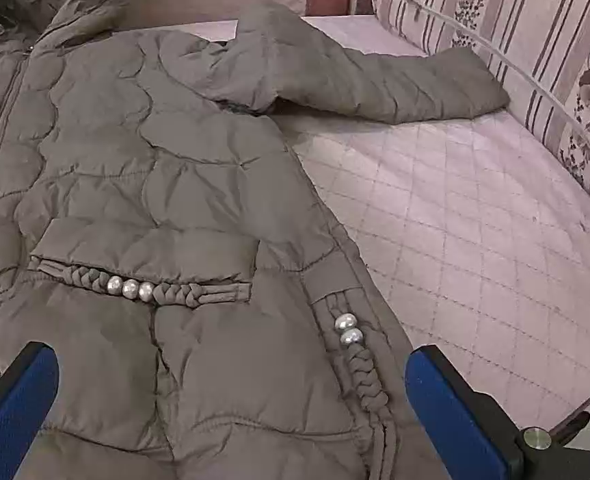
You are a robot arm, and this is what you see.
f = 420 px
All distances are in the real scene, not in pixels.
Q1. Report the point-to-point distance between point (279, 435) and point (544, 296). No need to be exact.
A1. 262 millimetres

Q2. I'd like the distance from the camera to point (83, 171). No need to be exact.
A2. 300 millimetres

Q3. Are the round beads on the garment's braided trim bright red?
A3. No, they are pearly white.

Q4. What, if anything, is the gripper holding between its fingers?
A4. The gripper is not holding anything; its fingers are open above the garment.

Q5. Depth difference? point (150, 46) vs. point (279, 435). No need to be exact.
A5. 303 millimetres

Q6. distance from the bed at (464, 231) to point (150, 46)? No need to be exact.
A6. 439 millimetres

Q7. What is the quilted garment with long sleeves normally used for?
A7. Keeping the wearer warm.

